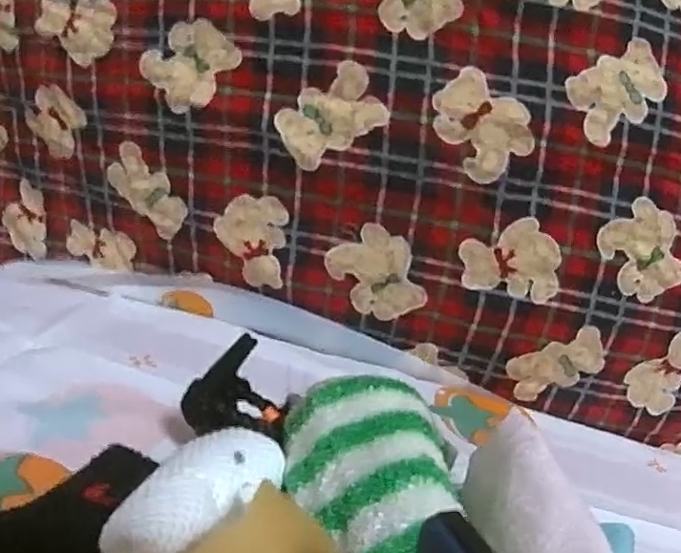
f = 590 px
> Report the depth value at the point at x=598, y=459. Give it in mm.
389
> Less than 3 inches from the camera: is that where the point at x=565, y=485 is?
no
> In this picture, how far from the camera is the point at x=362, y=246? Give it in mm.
422
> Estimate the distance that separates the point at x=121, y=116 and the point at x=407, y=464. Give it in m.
0.351
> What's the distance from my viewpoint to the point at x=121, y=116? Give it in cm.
42.1
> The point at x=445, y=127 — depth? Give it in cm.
38.1
